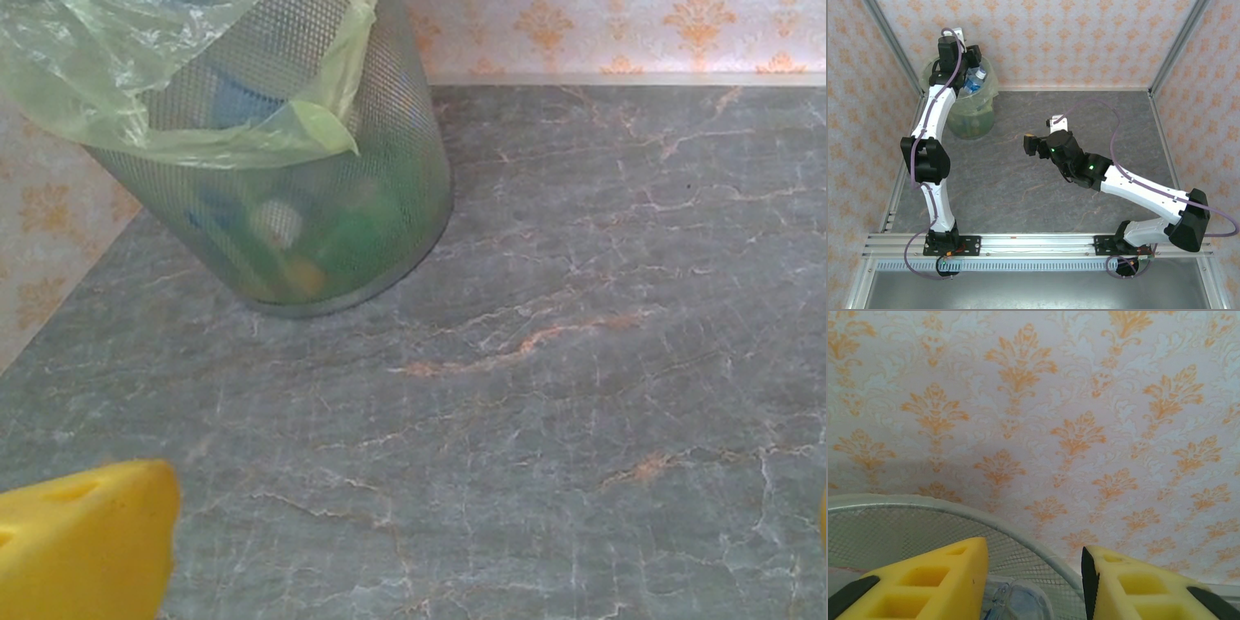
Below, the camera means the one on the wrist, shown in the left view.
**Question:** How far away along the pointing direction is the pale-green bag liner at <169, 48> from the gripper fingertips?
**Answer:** Approx. 0.223 m.

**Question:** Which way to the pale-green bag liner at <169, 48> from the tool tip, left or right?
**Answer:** Left.

